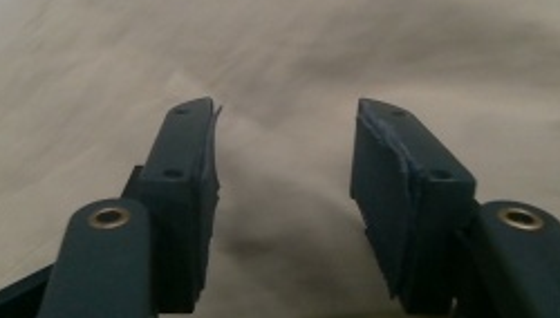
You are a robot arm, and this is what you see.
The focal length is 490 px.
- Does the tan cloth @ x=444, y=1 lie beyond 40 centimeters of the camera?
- No
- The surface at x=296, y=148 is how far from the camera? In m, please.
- 0.154 meters or so.
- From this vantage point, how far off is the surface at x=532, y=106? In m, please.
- Approximately 0.162 meters.
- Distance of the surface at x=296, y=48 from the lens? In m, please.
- About 0.172 meters.
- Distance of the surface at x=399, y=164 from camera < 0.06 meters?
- No
